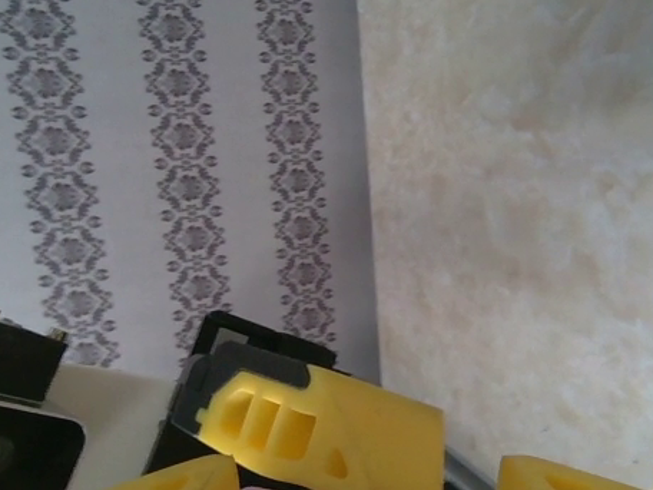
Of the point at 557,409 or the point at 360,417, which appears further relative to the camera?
the point at 557,409

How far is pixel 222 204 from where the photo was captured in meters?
0.695

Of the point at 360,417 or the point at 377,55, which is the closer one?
the point at 360,417

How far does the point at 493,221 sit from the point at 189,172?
381 millimetres

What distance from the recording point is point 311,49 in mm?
714

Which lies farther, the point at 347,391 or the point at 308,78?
the point at 308,78

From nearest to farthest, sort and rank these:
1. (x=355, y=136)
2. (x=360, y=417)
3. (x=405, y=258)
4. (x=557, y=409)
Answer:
(x=360, y=417) → (x=557, y=409) → (x=405, y=258) → (x=355, y=136)

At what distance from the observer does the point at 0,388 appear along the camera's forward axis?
5.60 inches

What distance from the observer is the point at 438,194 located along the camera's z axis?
526 mm

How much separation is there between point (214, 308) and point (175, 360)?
77mm

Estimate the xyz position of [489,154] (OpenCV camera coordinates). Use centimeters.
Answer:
(13.0, -7.3, 44.6)

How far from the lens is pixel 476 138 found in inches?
18.16

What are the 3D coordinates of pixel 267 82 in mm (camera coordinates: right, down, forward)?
(-71, -197, 701)

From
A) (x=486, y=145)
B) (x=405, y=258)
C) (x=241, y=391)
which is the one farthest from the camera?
(x=405, y=258)

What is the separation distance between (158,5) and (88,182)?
21.4 cm

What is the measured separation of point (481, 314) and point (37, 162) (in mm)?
491

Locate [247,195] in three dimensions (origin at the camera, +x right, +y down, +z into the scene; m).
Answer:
(-0.096, -0.060, 0.704)

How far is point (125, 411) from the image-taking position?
16.2 cm

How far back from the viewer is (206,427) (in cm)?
13.6

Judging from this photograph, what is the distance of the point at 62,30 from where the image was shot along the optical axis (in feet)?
2.054

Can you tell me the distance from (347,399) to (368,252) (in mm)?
652

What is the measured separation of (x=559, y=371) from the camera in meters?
0.390

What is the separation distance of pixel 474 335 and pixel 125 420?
383 mm
